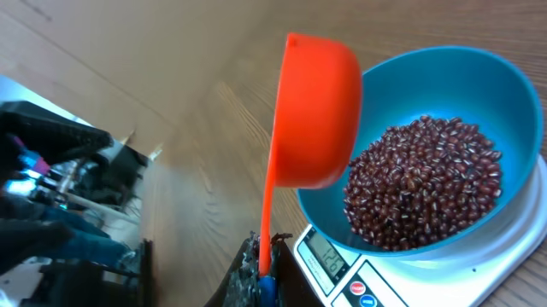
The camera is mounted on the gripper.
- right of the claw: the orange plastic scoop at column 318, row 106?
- Yes
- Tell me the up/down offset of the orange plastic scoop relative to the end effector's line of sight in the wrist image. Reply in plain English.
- Shift 1.8 in up to line up.
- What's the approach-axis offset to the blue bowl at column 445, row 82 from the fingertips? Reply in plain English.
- 6.2 in forward.
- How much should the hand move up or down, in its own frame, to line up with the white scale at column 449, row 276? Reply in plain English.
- Move the gripper 3.7 in down.
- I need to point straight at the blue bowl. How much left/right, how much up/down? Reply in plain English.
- Translate 5.6 in right and 1.2 in up.
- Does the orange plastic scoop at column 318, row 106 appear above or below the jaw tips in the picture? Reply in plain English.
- The orange plastic scoop at column 318, row 106 appears above the jaw tips in the picture.
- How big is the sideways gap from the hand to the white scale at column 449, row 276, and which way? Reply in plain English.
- It's 5.0 in right.
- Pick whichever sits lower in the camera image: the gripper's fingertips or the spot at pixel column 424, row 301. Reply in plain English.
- The spot at pixel column 424, row 301 is lower in the camera image.
